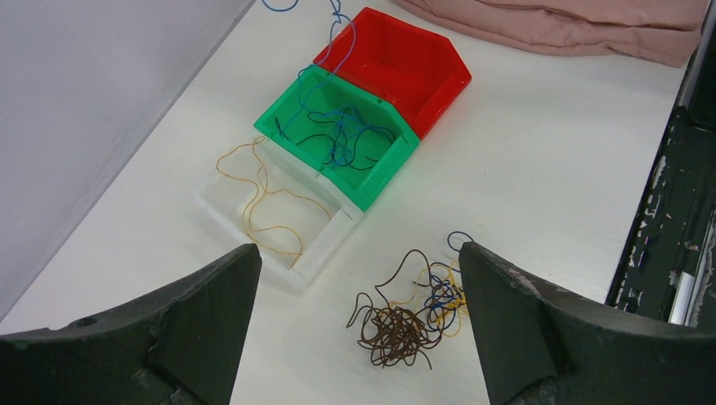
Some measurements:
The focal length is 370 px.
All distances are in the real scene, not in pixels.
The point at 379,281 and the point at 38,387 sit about 0.405 meters from each other.
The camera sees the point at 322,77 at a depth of 0.490 meters.
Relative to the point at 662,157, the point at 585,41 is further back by 0.067 meters.
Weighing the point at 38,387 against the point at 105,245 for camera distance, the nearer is the point at 38,387.
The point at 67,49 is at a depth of 0.495 meters.
